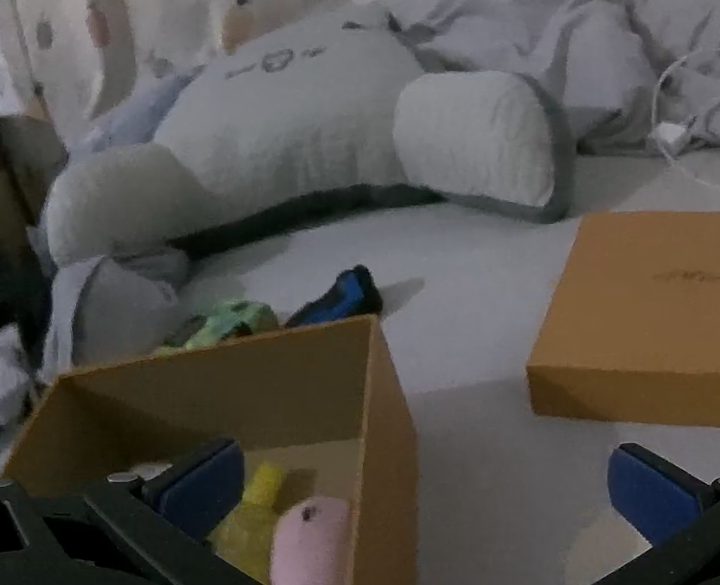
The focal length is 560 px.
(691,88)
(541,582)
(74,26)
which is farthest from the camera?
(74,26)

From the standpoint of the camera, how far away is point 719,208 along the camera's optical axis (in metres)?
0.570

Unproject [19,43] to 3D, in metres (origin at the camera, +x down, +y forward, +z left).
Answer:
(-0.773, 1.417, 1.089)

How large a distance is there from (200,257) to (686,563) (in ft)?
2.869

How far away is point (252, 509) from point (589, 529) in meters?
0.224

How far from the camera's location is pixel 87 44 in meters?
1.364

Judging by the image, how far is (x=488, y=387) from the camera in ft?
1.450

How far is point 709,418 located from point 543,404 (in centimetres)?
12.2

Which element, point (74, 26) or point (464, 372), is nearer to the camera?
point (464, 372)

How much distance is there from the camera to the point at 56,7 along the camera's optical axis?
52.88 inches

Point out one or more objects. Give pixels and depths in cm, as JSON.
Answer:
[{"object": "yellow bottle", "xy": [252, 518], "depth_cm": 36.3}]

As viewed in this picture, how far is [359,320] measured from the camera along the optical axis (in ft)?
1.195

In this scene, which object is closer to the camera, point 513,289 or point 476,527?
point 476,527

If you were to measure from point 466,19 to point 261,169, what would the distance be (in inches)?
20.10

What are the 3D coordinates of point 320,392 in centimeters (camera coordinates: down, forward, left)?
(7.2, 40.5, 2.9)

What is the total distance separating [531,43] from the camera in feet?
2.838

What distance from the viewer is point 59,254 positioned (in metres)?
0.673

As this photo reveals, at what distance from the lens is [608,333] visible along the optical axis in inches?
14.79
